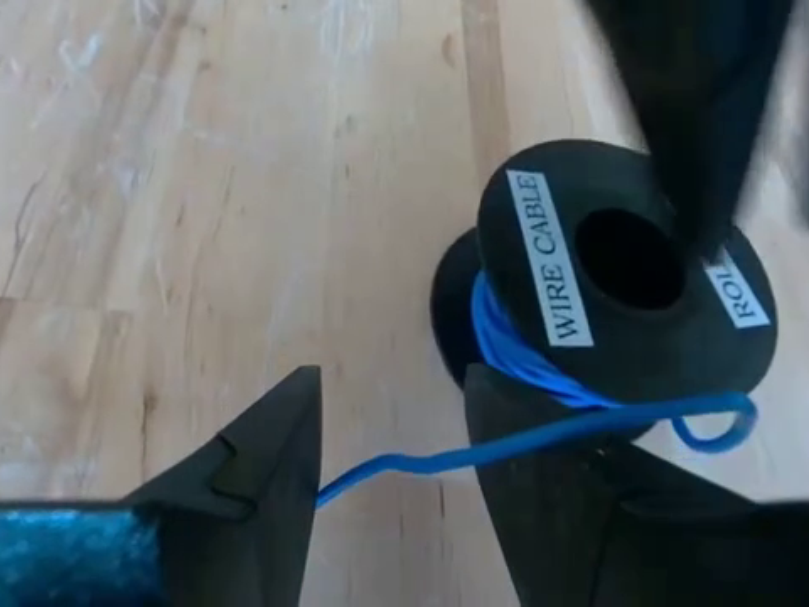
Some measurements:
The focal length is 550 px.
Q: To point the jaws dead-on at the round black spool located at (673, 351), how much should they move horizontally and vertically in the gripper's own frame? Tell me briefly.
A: I'd say 0.054 m to the right and 0.010 m up.
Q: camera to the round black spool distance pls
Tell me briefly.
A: 0.106 m.
